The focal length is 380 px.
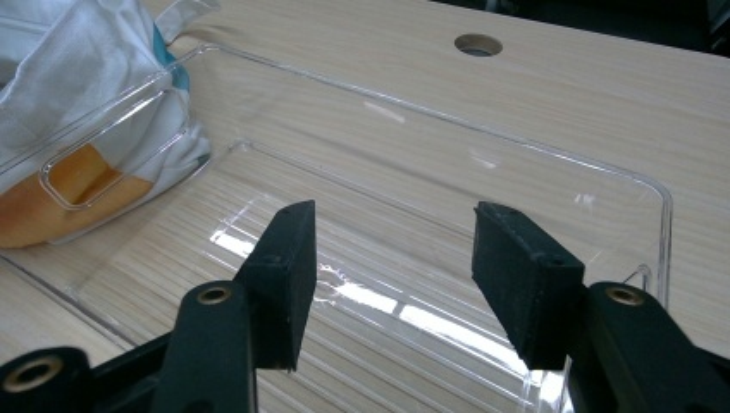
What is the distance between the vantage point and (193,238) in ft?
0.764

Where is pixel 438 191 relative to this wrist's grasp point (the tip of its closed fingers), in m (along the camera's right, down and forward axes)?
(0.042, -0.016, 0.144)

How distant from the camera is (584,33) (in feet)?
1.316

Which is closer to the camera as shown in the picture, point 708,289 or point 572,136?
point 708,289

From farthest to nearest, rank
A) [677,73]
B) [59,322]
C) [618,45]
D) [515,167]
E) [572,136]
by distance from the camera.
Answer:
[618,45] > [677,73] > [572,136] > [515,167] > [59,322]

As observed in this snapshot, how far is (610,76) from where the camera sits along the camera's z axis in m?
0.347

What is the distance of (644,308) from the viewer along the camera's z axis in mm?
64

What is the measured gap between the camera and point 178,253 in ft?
0.740

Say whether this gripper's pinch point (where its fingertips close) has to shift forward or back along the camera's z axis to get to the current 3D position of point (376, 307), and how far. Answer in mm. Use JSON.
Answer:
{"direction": "forward", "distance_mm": 91}

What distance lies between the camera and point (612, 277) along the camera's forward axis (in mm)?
214

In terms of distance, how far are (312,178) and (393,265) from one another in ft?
0.294

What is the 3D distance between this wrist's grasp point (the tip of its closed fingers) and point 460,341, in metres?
0.109

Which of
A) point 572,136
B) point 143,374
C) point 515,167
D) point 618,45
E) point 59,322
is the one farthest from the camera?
point 618,45

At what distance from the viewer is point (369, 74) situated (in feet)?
1.151

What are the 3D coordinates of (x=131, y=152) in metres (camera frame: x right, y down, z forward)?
(-0.145, -0.034, 0.233)

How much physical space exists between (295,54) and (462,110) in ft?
0.588

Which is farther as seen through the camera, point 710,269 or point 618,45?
point 618,45

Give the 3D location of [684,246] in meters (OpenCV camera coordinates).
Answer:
(0.197, 0.025, 0.228)

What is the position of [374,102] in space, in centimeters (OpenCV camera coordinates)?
(0.9, -9.0, 32.3)

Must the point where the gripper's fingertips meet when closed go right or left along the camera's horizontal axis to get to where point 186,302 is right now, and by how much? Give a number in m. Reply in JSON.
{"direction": "left", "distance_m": 0.040}

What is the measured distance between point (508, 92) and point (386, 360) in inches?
10.21

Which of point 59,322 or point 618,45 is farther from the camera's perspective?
point 618,45

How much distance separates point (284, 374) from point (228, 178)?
145 millimetres

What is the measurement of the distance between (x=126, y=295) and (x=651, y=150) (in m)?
0.372

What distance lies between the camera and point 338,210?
0.809 feet

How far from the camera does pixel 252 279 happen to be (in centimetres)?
7.2

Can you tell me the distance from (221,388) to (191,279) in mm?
185
